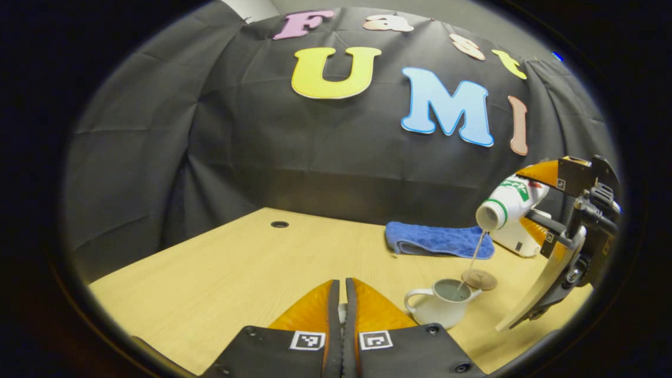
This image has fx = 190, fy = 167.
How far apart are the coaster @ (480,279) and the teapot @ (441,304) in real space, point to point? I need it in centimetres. 22.0 centimetres
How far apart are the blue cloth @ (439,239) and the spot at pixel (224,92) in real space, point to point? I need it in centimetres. 99.4 centimetres
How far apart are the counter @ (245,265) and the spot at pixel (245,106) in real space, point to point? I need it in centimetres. 64.6 centimetres
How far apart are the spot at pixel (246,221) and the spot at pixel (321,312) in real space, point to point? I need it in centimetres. 54.2 centimetres
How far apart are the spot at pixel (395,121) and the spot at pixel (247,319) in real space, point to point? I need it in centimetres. 70.0 centimetres
